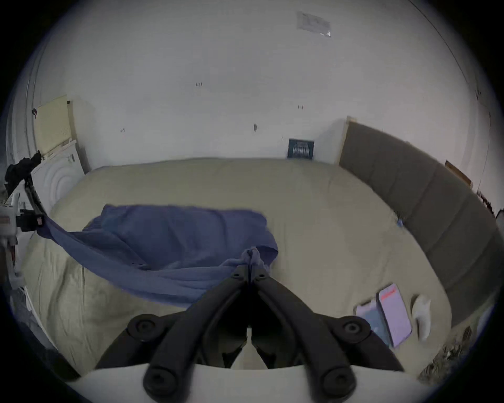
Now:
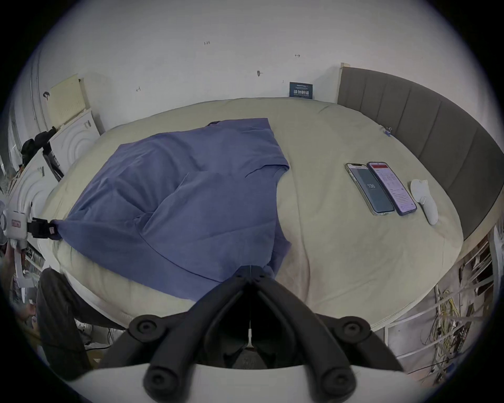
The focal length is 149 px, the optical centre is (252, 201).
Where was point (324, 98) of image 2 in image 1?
[325, 158]
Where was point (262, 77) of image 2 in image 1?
[259, 132]
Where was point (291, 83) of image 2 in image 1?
[291, 140]
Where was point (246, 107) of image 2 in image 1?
[239, 182]
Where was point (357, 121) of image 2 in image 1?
[368, 204]
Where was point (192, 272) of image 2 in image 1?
out of view
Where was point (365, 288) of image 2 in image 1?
out of view
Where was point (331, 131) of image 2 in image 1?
[342, 238]
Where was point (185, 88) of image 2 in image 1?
[174, 137]
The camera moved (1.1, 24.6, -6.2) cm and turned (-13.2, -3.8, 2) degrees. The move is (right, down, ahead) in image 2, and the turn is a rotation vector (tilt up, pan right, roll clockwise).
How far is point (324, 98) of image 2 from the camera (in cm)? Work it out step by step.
Same point in image 1: (325, 158)
Lens distortion: too large to triangulate
Depth by eye ≈ 87.9 cm
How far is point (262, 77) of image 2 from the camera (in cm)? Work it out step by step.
Same point in image 1: (259, 132)
Lens distortion: too large to triangulate
Depth by eye ≈ 80.1 cm
